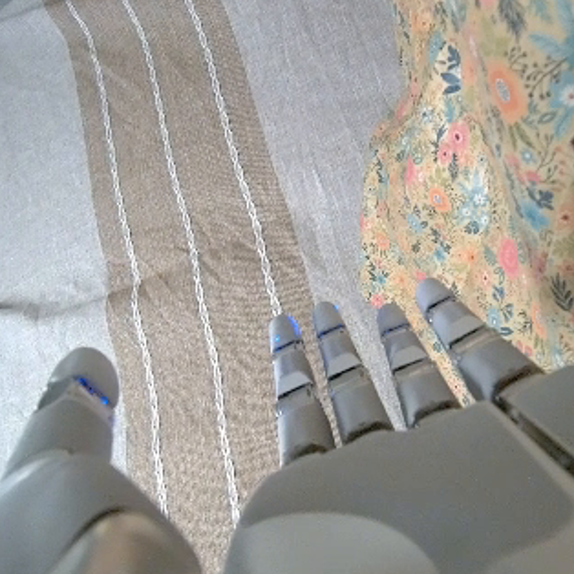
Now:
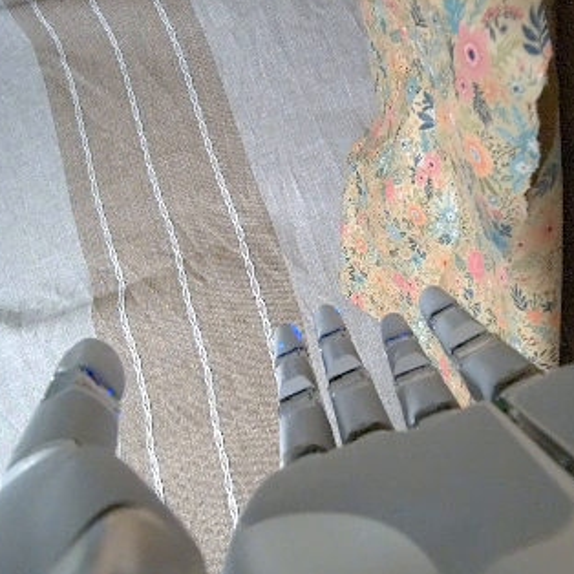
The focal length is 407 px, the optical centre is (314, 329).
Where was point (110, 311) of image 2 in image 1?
[123, 306]
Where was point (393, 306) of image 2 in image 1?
[412, 306]
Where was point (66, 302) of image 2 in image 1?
[83, 296]
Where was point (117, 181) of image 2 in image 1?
[138, 174]
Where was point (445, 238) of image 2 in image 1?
[472, 227]
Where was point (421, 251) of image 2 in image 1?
[445, 244]
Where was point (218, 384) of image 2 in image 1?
[226, 385]
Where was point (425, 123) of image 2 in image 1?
[449, 86]
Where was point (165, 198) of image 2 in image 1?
[183, 191]
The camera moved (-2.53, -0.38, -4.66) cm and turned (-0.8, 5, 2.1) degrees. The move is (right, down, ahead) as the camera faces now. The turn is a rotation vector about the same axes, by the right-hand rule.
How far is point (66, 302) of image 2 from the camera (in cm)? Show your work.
Same point in image 1: (83, 296)
Lens distortion: small
Without the rotation = (83, 296) rotated by (0.8, -5, -2.1) degrees = (32, 298)
Disparity in x = 32 - 66 = -34 px
Pixels from centre = 32 - 314 = -282 px
Depth = (focal length * move right - pixels from centre * move ahead) / disparity = (407 * (-2.53) - (-282) * (-4.66)) / (-34) = (-1029.71 - 1314.12) / (-34) = -2343.83 / (-34) = 68.9 cm
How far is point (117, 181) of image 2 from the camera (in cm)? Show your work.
Same point in image 1: (138, 174)
Lens distortion: small, but non-square pixels can throw off triangulation
Depth ≈ 70.1 cm
